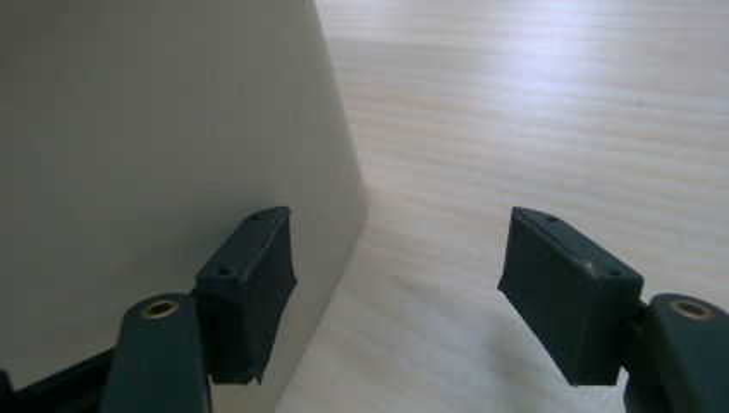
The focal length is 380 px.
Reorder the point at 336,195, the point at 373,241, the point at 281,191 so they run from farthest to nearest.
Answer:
the point at 373,241
the point at 336,195
the point at 281,191

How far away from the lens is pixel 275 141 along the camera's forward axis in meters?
0.085

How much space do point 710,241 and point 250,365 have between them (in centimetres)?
15.5

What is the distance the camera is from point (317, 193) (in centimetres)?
10.9

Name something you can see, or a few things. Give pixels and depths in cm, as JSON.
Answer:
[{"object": "bin wall", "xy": [155, 155], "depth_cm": 6.2}]

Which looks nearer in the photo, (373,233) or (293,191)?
(293,191)

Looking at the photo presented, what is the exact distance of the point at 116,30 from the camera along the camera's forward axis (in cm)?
5.3

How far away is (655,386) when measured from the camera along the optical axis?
2.48 inches

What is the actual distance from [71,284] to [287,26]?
63 mm

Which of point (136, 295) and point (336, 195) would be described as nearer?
point (136, 295)

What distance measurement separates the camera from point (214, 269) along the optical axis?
0.208 feet

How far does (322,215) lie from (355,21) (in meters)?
0.201

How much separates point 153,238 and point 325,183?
56 millimetres

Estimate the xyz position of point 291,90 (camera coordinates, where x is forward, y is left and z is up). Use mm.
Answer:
(86, 17, 27)

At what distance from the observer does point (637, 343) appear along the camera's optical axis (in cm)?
6.7

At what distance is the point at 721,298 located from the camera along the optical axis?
119mm

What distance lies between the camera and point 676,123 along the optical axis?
0.520 ft

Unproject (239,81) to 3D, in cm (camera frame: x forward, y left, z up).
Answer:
(7.3, 2.4, 2.4)
